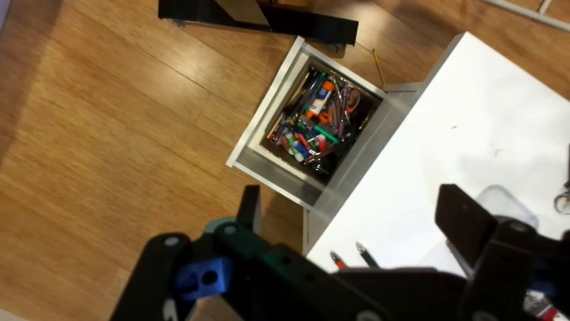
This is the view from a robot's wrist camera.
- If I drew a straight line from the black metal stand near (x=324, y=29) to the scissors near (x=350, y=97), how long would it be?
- It's about 13.7in.
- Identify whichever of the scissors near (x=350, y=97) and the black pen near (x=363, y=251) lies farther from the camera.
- The more distant is the scissors.
